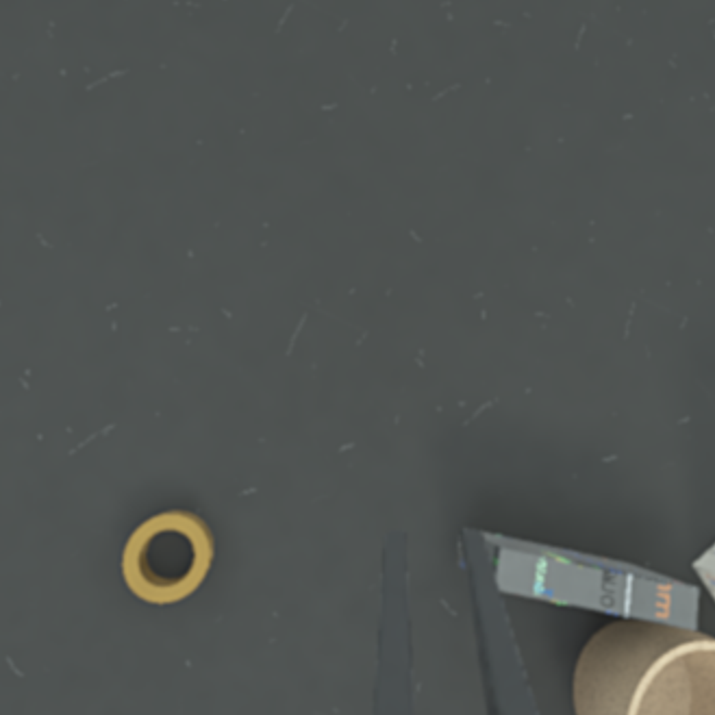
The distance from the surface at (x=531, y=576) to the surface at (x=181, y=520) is 0.21m.
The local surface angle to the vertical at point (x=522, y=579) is 90°.
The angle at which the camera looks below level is 79°.
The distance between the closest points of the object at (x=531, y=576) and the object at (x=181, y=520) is 0.16m.
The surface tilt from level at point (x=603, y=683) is 86°.
